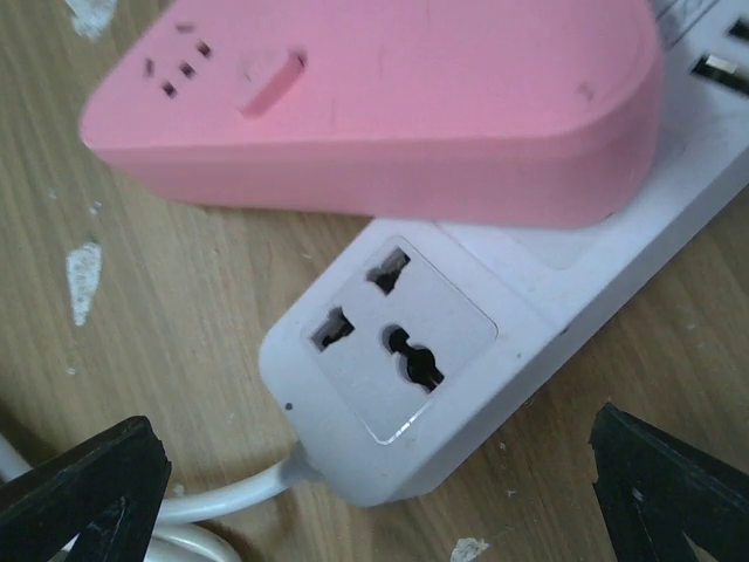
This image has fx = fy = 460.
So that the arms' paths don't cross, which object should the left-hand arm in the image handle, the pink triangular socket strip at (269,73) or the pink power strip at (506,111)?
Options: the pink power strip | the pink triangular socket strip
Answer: the pink triangular socket strip
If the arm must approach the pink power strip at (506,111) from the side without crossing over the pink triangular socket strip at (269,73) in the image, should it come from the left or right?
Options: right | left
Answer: right
